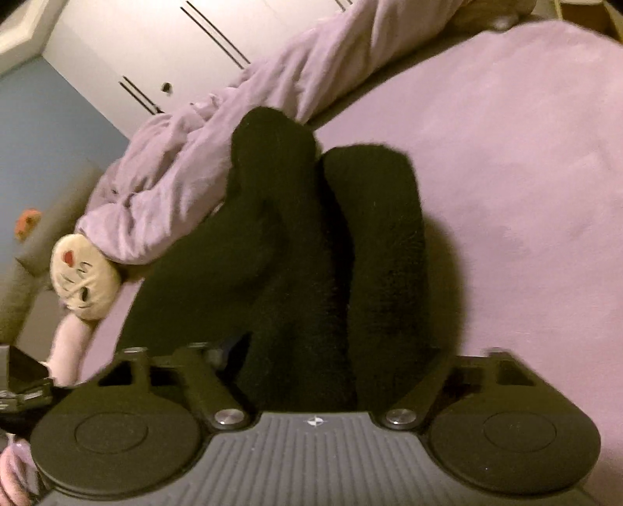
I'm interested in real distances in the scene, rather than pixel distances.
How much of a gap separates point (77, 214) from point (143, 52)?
49.91 inches

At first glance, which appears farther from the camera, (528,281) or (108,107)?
(108,107)

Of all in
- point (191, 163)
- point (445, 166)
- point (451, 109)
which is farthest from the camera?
point (191, 163)

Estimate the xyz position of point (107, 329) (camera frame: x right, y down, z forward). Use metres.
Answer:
(-0.571, 0.178, 0.632)

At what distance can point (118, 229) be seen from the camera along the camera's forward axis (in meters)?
0.601

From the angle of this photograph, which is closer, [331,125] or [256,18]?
[331,125]

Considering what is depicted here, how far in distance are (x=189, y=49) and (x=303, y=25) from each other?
31.38 inches

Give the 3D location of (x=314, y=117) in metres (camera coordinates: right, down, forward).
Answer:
(-0.002, -0.236, 0.426)

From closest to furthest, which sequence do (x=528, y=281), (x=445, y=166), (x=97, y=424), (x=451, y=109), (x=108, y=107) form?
1. (x=97, y=424)
2. (x=528, y=281)
3. (x=445, y=166)
4. (x=451, y=109)
5. (x=108, y=107)

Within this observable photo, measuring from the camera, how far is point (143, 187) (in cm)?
71.8

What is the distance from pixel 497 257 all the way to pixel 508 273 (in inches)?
0.48

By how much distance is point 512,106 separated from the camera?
0.564 ft

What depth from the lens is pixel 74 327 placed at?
0.690 metres

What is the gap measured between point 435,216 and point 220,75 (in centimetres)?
207.1

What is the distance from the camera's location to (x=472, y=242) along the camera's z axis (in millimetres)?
144

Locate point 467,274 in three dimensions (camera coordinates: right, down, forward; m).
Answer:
(0.079, 0.005, 0.136)

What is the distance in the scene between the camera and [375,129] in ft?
0.933

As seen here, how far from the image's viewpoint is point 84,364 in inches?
25.42

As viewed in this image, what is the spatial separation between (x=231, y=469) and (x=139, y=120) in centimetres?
260.3

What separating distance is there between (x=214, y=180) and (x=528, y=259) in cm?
46.4

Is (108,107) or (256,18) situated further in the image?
(108,107)

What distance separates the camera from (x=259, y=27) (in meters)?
1.368

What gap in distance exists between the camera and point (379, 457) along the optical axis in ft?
0.147
